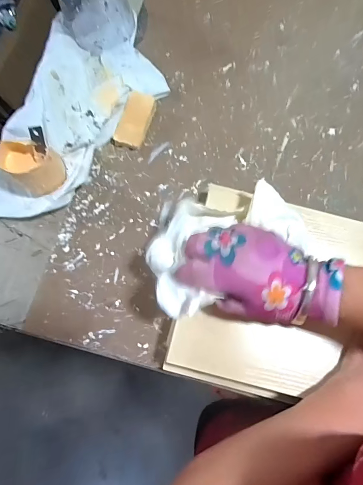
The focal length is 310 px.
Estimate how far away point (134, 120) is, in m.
0.404
